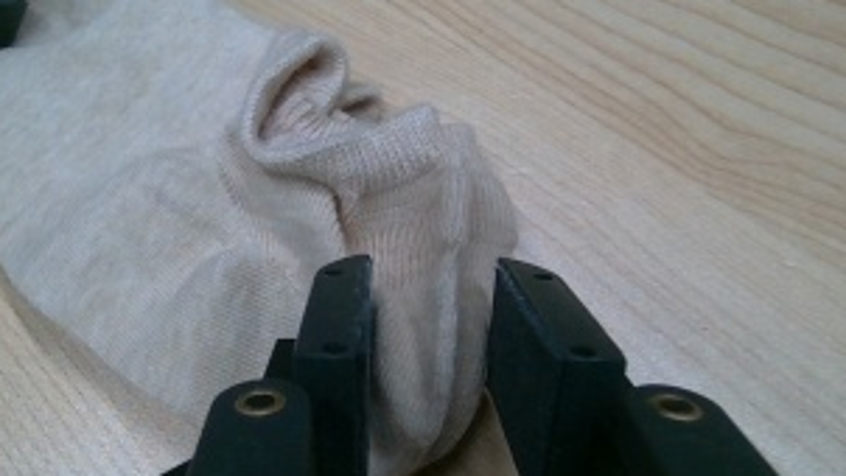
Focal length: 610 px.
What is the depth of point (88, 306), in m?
0.108
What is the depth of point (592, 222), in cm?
12.8
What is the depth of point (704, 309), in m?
0.117
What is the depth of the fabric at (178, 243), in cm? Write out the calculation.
Real span: about 7.5 cm
Endpoints: (108, 363), (302, 32)
Span in the image = sqrt((302 - 108)^2 + (363 - 32)^2) = 384 px
Depth = focal length * real span / span in the image = 610 * 7.5 / 384 = 11.9 cm
